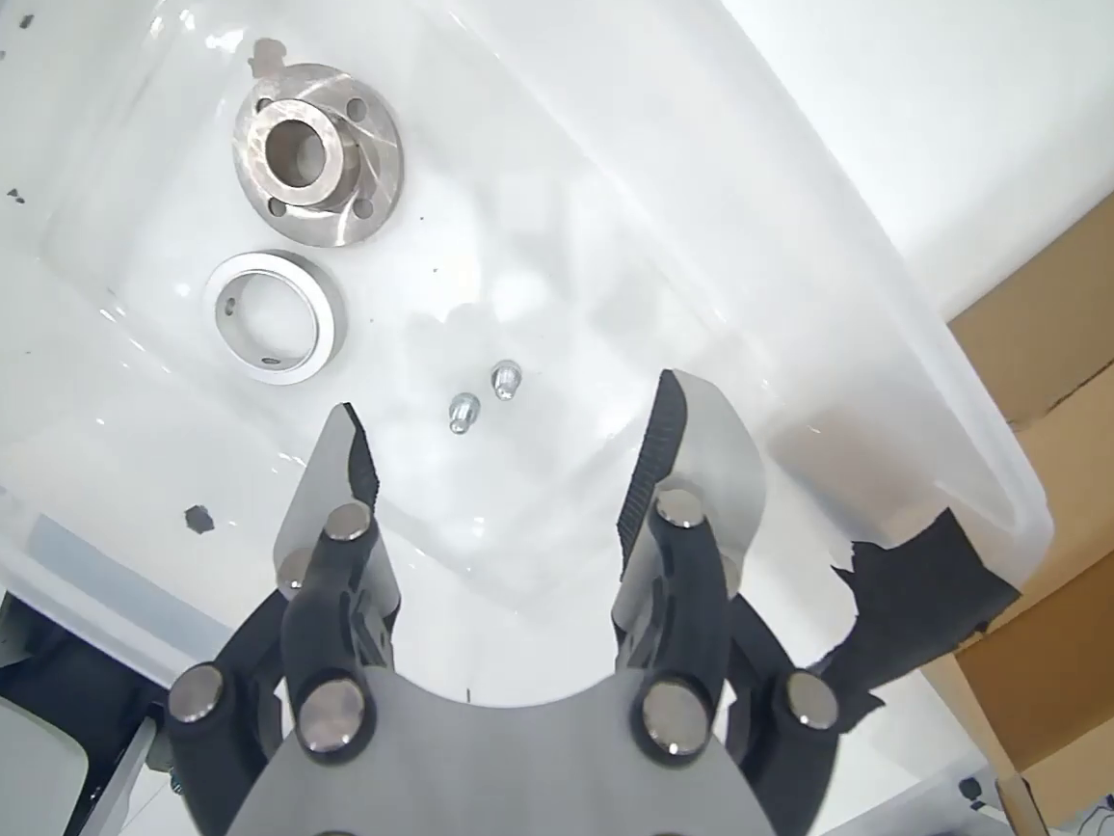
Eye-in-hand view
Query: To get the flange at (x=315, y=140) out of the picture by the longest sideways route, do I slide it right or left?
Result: right
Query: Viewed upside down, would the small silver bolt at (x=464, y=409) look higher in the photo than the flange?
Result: yes
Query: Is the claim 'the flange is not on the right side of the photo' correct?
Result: yes
